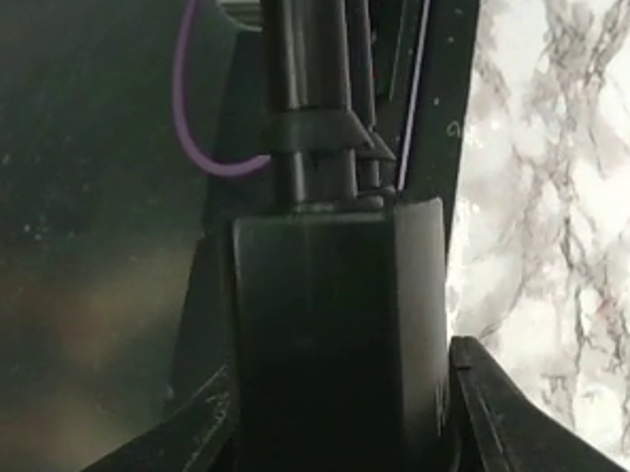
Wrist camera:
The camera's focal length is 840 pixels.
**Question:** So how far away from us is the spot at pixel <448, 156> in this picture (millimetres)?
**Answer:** Roughly 505 mm.

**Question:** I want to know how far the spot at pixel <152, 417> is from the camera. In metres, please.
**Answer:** It's 0.520 m away.

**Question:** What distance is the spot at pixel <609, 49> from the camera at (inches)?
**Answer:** Approximately 19.1 in.

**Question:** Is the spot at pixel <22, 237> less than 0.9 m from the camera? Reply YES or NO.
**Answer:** YES

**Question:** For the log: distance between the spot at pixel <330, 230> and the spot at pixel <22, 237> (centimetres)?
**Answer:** Around 54.8 cm, point to point.

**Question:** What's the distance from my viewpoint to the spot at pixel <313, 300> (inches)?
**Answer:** It's about 3.3 in away.

